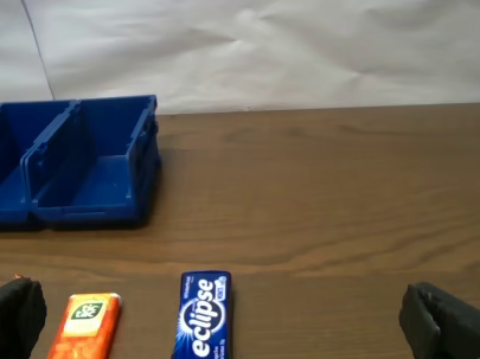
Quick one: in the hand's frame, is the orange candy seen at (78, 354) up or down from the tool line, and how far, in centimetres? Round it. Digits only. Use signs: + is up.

-15

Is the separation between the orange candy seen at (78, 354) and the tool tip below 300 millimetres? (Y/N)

Y

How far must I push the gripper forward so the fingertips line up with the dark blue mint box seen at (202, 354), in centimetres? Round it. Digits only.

8

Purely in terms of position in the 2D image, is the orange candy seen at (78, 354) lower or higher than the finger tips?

lower

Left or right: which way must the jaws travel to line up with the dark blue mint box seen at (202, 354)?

left

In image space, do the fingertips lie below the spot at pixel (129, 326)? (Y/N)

N

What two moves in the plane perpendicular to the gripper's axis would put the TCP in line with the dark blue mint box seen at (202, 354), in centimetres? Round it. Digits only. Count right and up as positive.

-2, -15

